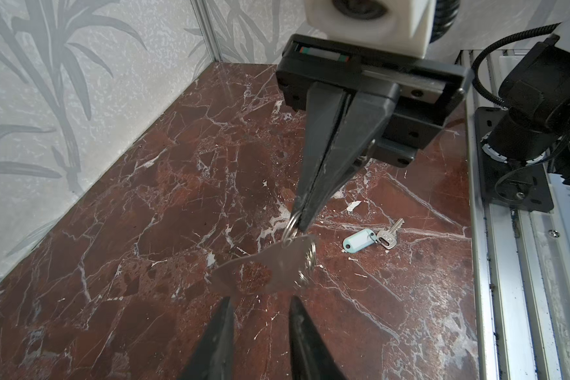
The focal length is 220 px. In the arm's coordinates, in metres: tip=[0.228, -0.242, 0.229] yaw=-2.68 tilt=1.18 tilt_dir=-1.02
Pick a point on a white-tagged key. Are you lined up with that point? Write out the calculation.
White-tagged key: pixel (386, 235)
Spot straight below the gripper: (298, 355)
Offset right in the image ≈ 0.143 m
Offset up in the image ≈ 0.128 m
Image right, in the arm's axes = (cos(yaw), sin(yaw)) = (cos(-2.68), sin(-2.68)) = (-0.895, -0.445)
Image up, in the arm's axes = (-sin(yaw), cos(yaw)) = (0.445, -0.895)
Move = offset right * image right + offset up * image up = 0.143 * (-0.895, -0.445) + 0.128 * (0.445, -0.895) = (-0.071, -0.178) m
Goal = tip + move = (0.228, -0.242) + (-0.071, -0.178) = (0.157, -0.420) m
Length of the move = sqrt((-0.071)^2 + (-0.178)^2) = 0.192 m
Lined up (within 0.02 m)? 0.192 >= 0.02, so no
